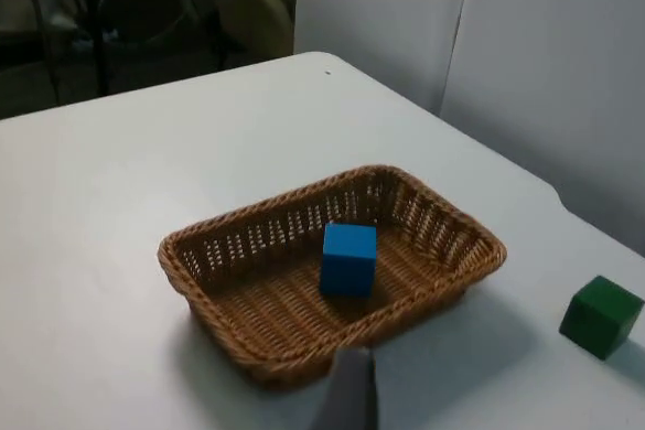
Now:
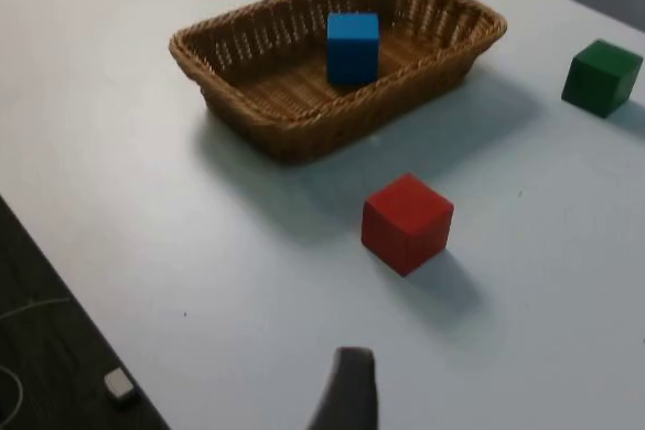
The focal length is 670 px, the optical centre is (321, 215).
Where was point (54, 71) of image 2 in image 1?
[36, 253]
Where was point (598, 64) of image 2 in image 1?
[598, 306]
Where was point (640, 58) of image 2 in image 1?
[641, 302]
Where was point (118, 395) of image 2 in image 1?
out of view
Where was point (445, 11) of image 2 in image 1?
[444, 225]
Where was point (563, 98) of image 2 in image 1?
[561, 332]
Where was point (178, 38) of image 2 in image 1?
[168, 243]
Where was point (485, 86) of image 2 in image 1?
[482, 306]
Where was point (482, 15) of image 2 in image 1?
[481, 238]
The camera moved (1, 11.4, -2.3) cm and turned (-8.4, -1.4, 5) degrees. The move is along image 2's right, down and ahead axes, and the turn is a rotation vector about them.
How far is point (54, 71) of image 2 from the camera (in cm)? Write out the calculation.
Match in image 1: (36, 253)
Lens distortion: small
Corrected for the turn = (36, 253) rotated by (8.4, 1.4, -5) degrees = (55, 179)
Disparity in y = 179 - 71 = 108 px
Pixels from centre = 179 - 215 = -36 px
Depth = (focal length · move down - pixels from centre · move ahead) / disparity = (670 · 11.4 - (-36) · (-2.3)) / 108 = (7638 - 82.8) / 108 = 7555.2 / 108 = 70.0 cm
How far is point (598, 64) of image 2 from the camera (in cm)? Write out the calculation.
Match in image 1: (598, 306)
Lens distortion: small
Corrected for the turn = (598, 306) rotated by (8.4, 1.4, -5) degrees = (618, 183)
Disparity in y = 183 - 64 = 119 px
Pixels from centre = 183 - 215 = -32 px
Depth = (focal length · move down - pixels from centre · move ahead) / disparity = (670 · 11.4 - (-32) · (-2.3)) / 119 = (7638 - 73.6) / 119 = 7564.4 / 119 = 63.6 cm
